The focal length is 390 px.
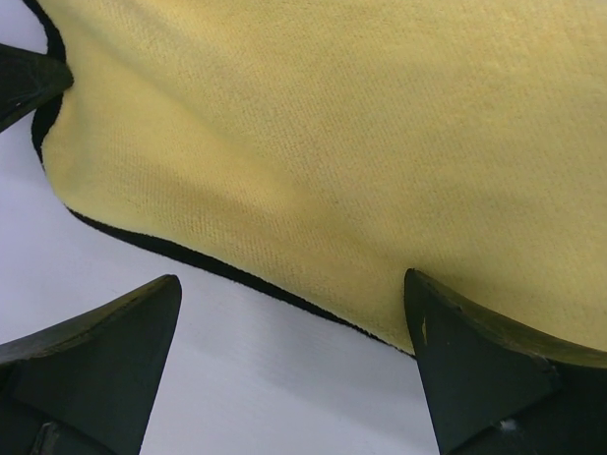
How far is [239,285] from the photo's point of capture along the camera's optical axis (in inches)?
7.19

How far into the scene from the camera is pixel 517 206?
12.9 centimetres

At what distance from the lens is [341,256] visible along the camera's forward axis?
0.156 m

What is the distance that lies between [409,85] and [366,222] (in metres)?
0.051

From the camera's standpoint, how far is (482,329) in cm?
8.8

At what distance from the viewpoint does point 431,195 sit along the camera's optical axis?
13.8 cm

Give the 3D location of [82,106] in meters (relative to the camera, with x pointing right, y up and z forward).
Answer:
(-0.110, 0.060, 0.193)

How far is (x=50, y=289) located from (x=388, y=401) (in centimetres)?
21.0

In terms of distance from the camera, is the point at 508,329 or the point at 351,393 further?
the point at 351,393

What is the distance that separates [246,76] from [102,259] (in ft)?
0.438

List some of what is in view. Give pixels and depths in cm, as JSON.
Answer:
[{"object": "yellow cloth", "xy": [333, 122], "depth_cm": 14.6}]

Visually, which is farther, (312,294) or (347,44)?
(312,294)

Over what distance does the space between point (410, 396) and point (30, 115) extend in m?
0.243

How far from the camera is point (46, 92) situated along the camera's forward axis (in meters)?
0.187

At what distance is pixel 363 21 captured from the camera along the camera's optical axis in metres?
0.136

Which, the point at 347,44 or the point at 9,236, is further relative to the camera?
the point at 9,236

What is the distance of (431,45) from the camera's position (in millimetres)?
129

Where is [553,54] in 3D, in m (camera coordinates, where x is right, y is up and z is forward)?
(0.076, 0.053, 0.117)
